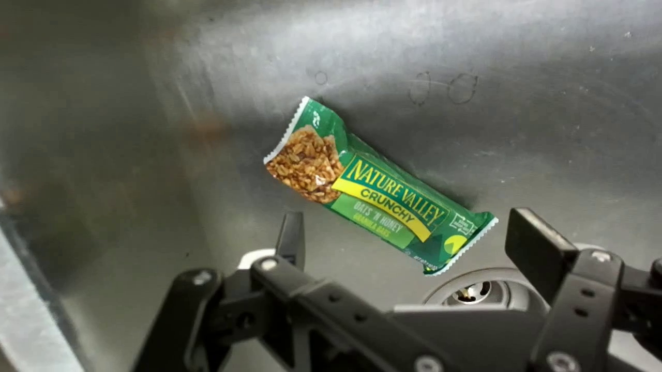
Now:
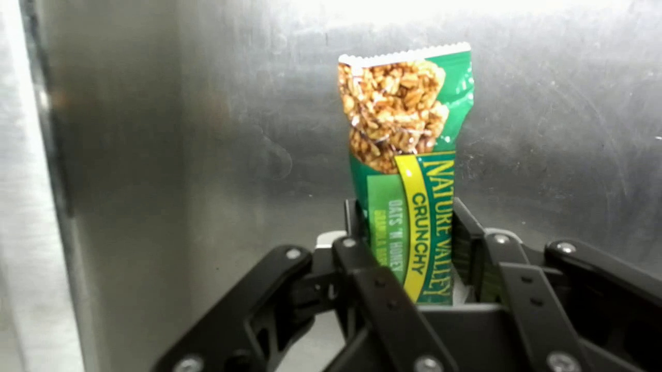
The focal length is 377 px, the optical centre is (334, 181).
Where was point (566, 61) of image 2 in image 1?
[592, 62]
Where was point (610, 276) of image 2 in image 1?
on the gripper
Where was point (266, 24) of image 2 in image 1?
[259, 103]
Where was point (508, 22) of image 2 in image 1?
[516, 38]
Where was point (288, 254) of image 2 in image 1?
on the gripper
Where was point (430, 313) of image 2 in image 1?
on the gripper
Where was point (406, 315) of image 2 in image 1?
on the gripper
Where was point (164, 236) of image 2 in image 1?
hidden
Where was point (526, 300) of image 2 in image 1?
on the gripper
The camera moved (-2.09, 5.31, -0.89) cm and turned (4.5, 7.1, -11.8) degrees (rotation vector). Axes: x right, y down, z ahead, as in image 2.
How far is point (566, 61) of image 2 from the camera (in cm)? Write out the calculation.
Same point in image 1: (592, 62)
Lens distortion: small
Corrected for the turn = (592, 62) rotated by (-4.5, -7.1, 11.8) degrees = (539, 147)
Parallax in y = 147 - 61 = 86 px
Pixels from centre = 147 - 181 = -34 px
Depth = (focal length * move down - pixels from centre * move ahead) / parallax = (377 * 5.31 - (-34) * (-0.89)) / 86 = (2001.87 - 30.26) / 86 = 1971.61 / 86 = 22.9 cm
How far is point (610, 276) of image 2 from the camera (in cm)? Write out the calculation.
Same point in image 1: it moves with the camera, so can't triangulate
Depth ≈ 10.7 cm
